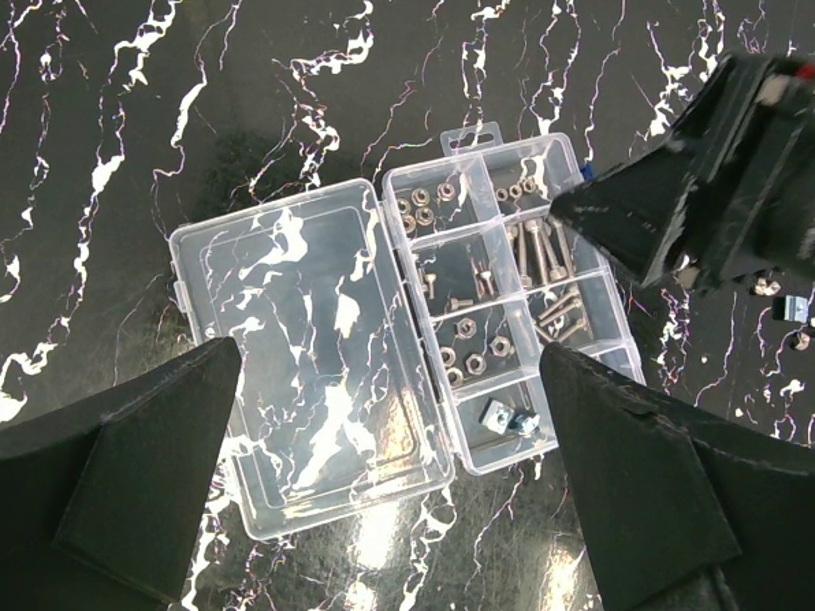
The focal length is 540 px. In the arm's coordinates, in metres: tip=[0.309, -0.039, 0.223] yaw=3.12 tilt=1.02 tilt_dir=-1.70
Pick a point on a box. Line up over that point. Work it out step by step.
Box: pixel (345, 425)
Spot straight below the gripper: (336, 360)
Gap right in the picture ≈ 0.007 m
Gap up in the picture ≈ -0.043 m
Picture right, in the arm's axes = (cos(yaw), sin(yaw)) = (cos(3.12), sin(3.12)) = (-1.000, 0.022)
Picture up, in the arm's axes = (-sin(yaw), cos(yaw)) = (-0.022, -1.000)
Move = gap right · picture right + gap up · picture up = 0.007 · (-1.000, 0.022) + (-0.043) · (-0.022, -1.000) = (-0.006, 0.043) m
Target = tip + move = (0.309, -0.039) + (-0.006, 0.043) = (0.303, 0.004) m
Length of the move = √((-0.006)² + 0.043²) = 0.043 m
Lined up already (within 0.02 m)? 0.043 ≥ 0.02, so no
